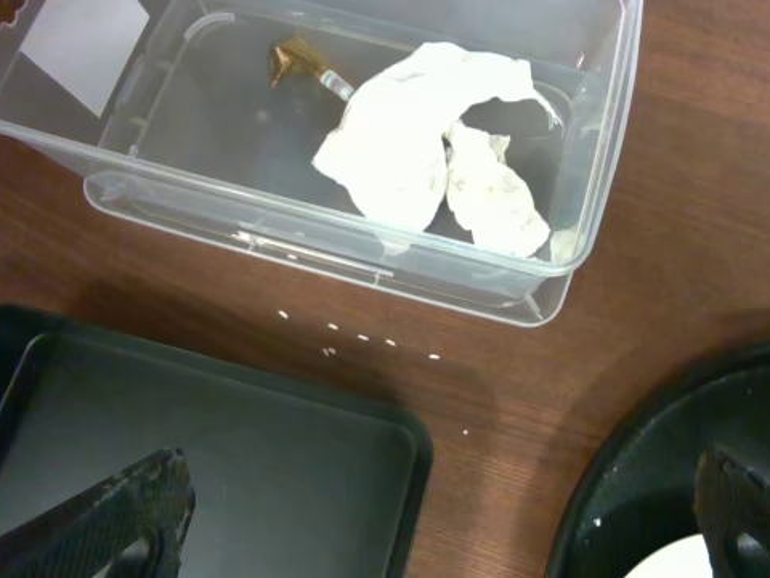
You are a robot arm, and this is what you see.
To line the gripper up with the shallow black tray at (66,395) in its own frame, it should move 23.3 centimeters left and 12.5 centimeters down.
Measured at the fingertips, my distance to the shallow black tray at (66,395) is 32.3 centimeters.
